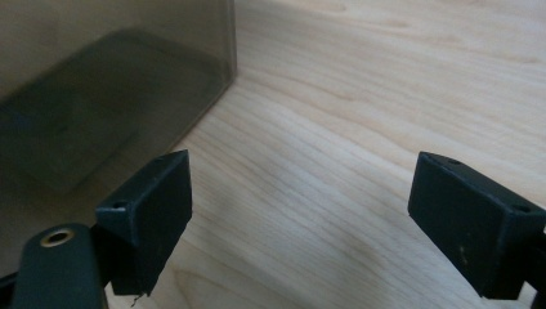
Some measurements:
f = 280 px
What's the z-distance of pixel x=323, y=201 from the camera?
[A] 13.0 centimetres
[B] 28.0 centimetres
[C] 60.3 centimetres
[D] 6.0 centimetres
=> A
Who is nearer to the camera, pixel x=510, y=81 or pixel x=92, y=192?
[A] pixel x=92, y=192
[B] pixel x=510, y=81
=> A
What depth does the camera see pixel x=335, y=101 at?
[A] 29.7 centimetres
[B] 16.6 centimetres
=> B
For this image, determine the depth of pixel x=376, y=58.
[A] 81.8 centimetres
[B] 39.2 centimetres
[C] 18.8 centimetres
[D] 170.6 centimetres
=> C
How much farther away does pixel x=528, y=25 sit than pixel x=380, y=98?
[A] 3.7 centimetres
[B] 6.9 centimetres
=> A
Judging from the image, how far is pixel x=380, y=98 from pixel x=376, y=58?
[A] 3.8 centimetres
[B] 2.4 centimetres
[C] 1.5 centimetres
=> A
